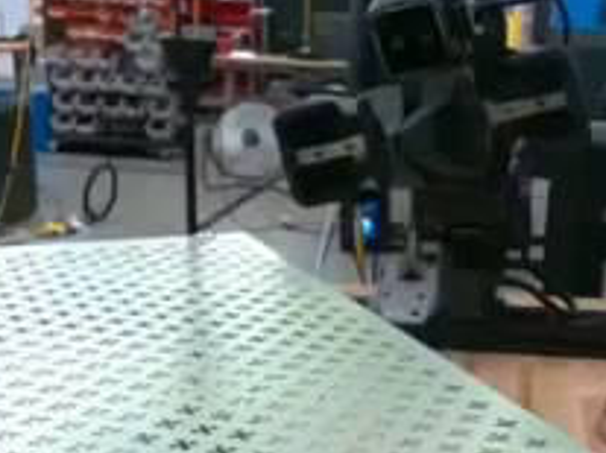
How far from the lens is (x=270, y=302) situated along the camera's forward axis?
0.318 meters

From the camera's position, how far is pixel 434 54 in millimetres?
534

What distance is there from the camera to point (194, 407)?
245 mm

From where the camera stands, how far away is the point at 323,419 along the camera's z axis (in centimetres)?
23.9

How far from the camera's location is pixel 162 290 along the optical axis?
0.328m

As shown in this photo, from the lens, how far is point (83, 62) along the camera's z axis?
4.455 meters

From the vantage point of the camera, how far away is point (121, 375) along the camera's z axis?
264 millimetres
